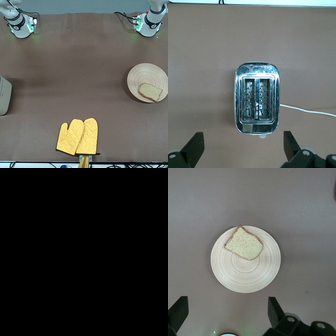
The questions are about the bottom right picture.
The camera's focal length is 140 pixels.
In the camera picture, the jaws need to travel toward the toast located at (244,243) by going up.
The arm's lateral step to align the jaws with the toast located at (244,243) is 4.2 centimeters to the right.
